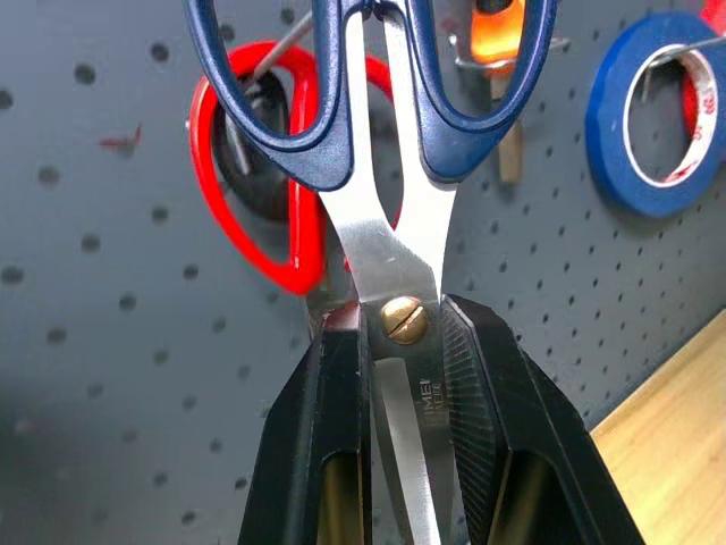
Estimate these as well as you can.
the spot at pixel column 559, row 82 z distance from camera (centimeters) ... 24.4
the spot at pixel column 133, row 174 depth (from camera) (centimeters) ... 16.2
the spot at pixel column 170, row 239 z distance from camera (centimeters) ... 17.2
measured depth of the spot at pixel column 566, row 309 (centimeters) ... 30.0
deeper object, the spot at pixel column 145, row 220 vs the spot at pixel column 563, row 366 ... spot at pixel column 563, row 366
the spot at pixel column 605, row 378 depth from viewpoint (centimeters) ... 33.4
Euclidean the spot at pixel column 145, row 220–the spot at pixel column 563, row 366 (centimeters) ... 28.0
